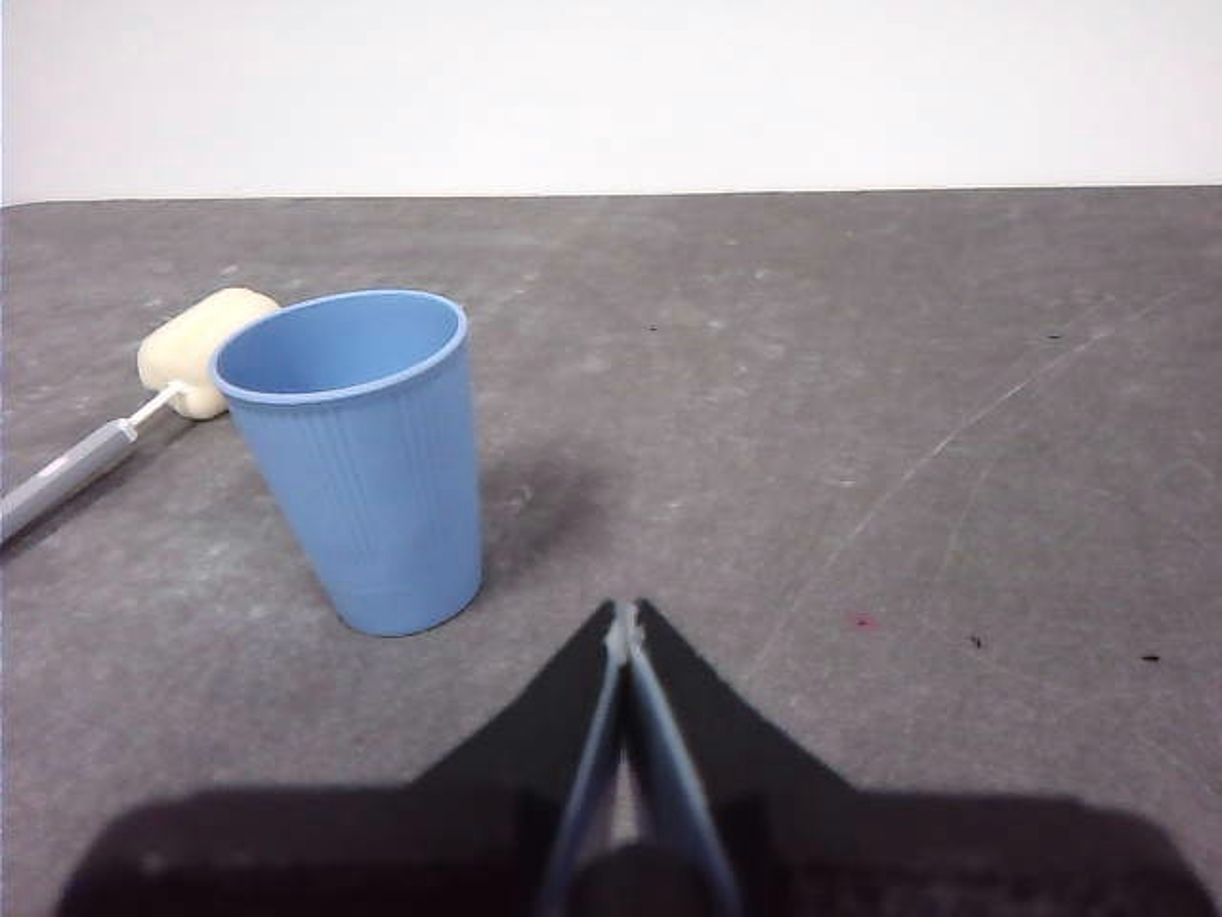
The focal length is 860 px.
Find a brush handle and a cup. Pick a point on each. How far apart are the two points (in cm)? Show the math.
Brush handle: pixel (111, 440), depth ≈ 41.5 cm
Cup: pixel (325, 438), depth ≈ 26.2 cm
Difference in the image plane ≈ 15.5 cm
Depth difference = 41.5 - 26.2 = 15.3 cm
Distance = √(difference in the image plane² + depth difference²) = √(15.5² + 15.3²) = 21.8 cm
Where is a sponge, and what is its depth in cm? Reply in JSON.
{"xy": [172, 358], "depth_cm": 44.6}
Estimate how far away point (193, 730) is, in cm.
28.4
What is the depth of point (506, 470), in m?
0.403
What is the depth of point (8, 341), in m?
0.590
